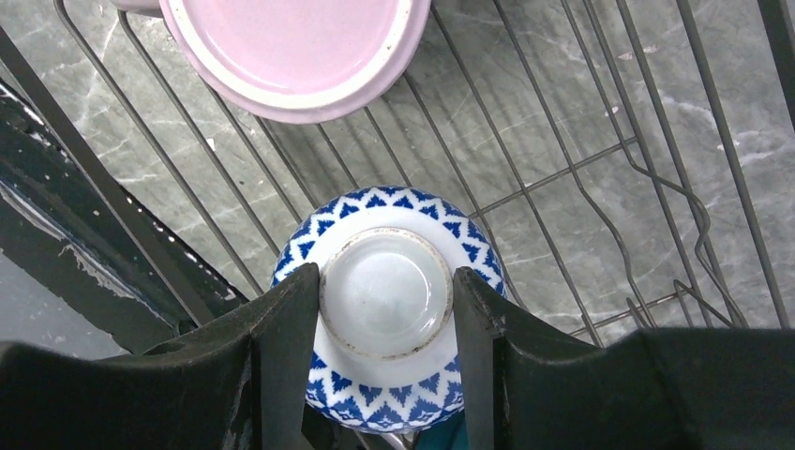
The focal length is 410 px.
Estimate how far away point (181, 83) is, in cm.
26.7
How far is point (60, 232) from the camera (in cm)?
30.7
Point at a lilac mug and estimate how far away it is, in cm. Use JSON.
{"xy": [291, 47], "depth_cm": 15.1}
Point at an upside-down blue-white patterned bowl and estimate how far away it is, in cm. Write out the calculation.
Position in the image: (384, 394)
Opposite edges: (337, 422), (422, 192)
Span in the image = √((422 - 337)² + (422 - 192)²) = 245 px
True span ≈ 9.5 cm
Depth = focal length · true span / span in the image = 410 · 9.5 / 245 = 15.9 cm
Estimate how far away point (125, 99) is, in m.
0.272
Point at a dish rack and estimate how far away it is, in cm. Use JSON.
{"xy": [562, 178], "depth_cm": 26.4}
